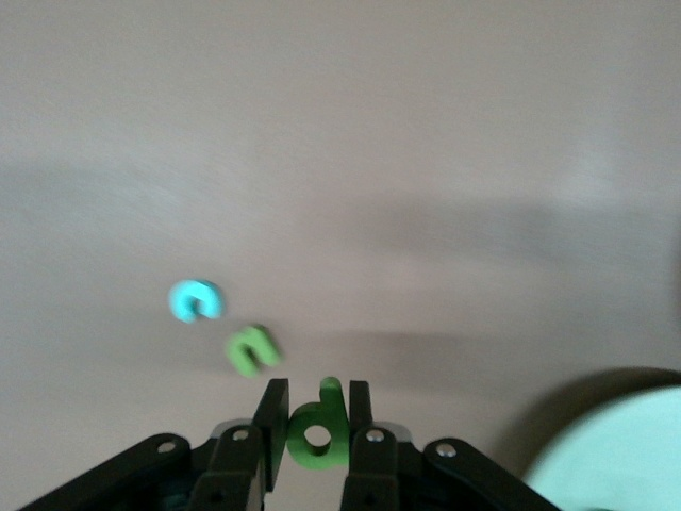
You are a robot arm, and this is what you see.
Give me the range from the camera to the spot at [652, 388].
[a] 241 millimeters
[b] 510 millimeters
[a] 241 millimeters
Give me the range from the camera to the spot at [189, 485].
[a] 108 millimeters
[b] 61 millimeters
[a] 108 millimeters
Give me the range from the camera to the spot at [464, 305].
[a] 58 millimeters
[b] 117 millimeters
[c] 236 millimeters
[c] 236 millimeters
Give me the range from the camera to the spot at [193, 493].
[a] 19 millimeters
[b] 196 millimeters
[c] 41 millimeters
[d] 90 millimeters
[d] 90 millimeters
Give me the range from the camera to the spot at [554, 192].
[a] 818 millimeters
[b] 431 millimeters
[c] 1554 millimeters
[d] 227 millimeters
[d] 227 millimeters
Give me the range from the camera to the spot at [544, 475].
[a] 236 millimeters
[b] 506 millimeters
[a] 236 millimeters
